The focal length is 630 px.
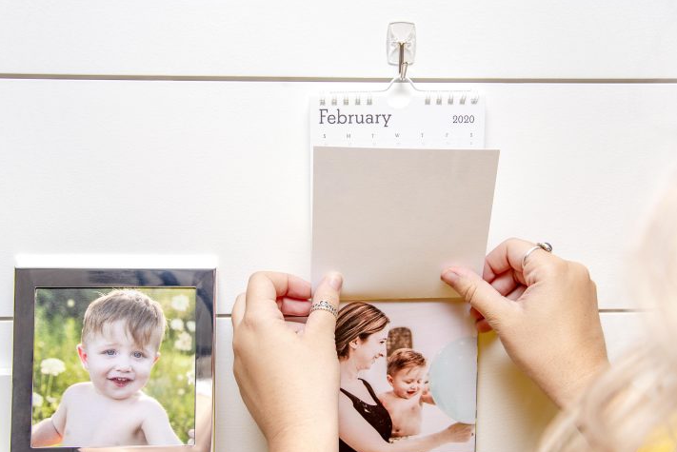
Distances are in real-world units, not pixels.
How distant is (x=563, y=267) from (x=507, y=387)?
0.13 metres

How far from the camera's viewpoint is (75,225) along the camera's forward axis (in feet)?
1.82

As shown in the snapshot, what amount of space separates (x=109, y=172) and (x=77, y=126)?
0.16ft

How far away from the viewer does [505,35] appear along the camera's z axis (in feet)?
1.88

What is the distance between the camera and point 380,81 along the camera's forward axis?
0.56 m

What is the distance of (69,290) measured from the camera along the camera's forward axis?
54cm

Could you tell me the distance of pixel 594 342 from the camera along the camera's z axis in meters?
0.53

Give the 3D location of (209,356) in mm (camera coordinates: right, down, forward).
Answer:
(-112, 114, 543)

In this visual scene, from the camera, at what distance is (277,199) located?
0.57 meters

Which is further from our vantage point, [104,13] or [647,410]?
[104,13]

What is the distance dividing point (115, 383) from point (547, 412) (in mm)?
393

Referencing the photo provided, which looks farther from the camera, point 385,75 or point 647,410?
point 385,75

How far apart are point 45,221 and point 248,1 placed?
26 centimetres

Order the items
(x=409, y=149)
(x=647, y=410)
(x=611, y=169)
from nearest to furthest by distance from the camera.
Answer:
(x=647, y=410), (x=409, y=149), (x=611, y=169)

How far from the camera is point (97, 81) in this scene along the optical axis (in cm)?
55

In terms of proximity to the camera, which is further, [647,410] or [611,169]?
[611,169]

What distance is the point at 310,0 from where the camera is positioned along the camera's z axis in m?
0.56

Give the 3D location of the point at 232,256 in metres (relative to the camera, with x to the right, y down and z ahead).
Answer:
(-0.10, 0.03, 0.57)

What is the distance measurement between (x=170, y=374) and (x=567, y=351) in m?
0.34

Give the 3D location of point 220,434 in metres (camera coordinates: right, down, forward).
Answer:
(-0.11, 0.19, 0.56)

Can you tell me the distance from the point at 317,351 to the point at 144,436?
169mm

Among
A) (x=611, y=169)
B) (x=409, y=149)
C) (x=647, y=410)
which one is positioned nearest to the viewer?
(x=647, y=410)

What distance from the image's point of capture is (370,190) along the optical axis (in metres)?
0.51
